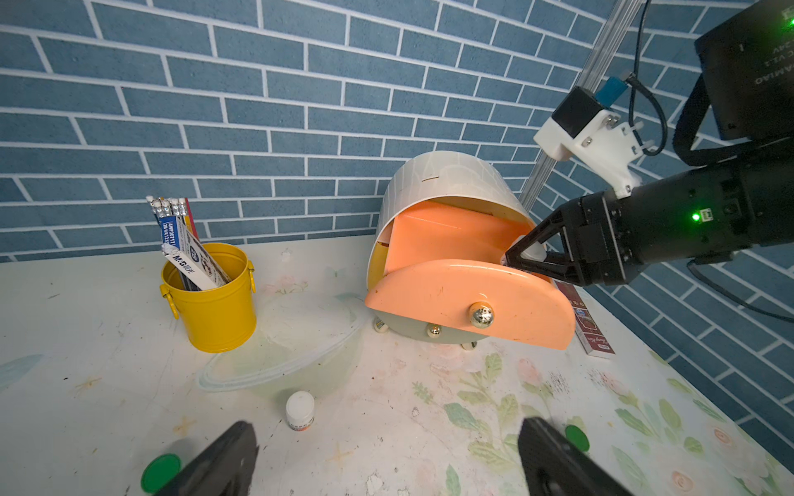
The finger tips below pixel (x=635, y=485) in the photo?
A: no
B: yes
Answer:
A
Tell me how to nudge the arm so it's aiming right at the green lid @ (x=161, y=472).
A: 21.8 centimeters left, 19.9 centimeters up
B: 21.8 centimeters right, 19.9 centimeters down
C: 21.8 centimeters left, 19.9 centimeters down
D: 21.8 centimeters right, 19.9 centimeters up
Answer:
C
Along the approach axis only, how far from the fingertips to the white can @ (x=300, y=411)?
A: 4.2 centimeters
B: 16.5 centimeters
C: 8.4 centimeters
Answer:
B
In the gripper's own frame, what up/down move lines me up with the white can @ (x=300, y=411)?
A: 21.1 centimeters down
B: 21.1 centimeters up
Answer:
A
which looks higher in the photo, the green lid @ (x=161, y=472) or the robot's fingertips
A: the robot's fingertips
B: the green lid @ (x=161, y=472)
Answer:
A
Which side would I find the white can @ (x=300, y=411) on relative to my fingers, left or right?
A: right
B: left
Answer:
B
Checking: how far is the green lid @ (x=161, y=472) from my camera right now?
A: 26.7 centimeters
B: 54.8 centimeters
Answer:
A
